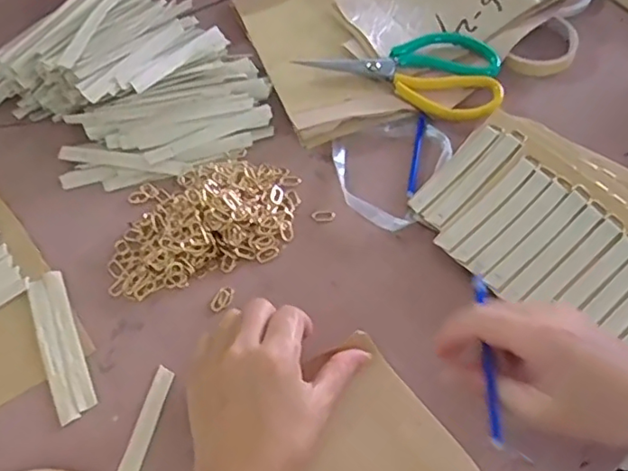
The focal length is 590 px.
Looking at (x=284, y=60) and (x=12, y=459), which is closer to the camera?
(x=12, y=459)

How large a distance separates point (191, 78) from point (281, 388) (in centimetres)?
30.9

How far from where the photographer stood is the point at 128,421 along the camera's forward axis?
1.320 ft

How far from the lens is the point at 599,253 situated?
0.43 m

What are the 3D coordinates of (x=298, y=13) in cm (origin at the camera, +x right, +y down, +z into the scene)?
(-1.6, -22.4, 59.4)

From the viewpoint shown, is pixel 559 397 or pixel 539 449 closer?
pixel 559 397

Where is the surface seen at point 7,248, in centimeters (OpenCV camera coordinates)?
(-24.0, 1.0, 47.5)

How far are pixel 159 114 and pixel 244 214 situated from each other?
0.13 metres

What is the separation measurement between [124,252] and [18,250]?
0.08 meters

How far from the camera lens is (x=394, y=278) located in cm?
45.3

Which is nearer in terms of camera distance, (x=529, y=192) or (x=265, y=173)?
(x=529, y=192)

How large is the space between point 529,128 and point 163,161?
12.18 inches

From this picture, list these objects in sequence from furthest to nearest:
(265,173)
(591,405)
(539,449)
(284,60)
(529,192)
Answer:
(284,60), (265,173), (529,192), (539,449), (591,405)

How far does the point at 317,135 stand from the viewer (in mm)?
521

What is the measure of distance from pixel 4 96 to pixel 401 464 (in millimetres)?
453

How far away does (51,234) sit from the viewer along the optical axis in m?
0.48

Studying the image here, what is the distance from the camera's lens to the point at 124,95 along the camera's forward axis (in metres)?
0.51

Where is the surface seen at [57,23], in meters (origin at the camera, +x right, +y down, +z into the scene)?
(-0.222, -0.184, 0.521)

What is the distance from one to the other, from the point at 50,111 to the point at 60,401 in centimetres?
26.9

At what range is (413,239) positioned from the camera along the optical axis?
467mm

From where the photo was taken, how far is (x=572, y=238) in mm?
431

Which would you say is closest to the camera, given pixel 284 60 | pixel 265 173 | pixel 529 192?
pixel 529 192

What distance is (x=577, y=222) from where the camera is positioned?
433mm
